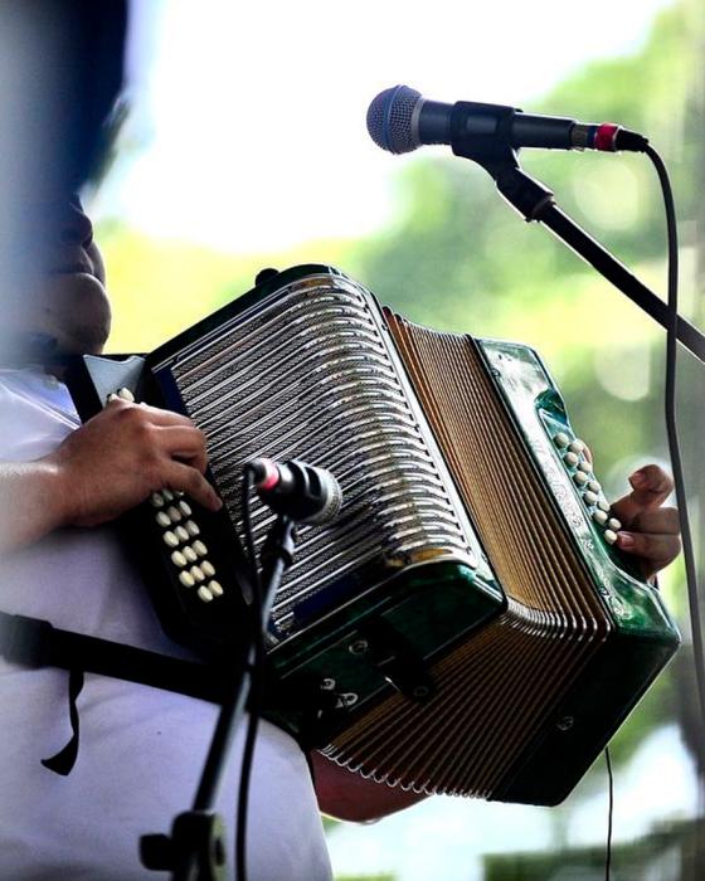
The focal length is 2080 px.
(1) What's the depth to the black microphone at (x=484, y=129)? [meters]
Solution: Its depth is about 1.658 meters.
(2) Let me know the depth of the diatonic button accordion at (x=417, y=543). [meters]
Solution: Approximately 1.519 meters.
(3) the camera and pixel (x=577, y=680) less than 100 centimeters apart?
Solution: Nope
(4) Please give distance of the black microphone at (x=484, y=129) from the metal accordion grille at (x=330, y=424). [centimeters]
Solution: 27.9 centimeters
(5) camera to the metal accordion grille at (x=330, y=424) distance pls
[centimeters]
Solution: About 157.5 centimeters from the camera.
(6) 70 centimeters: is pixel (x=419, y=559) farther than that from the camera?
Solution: Yep
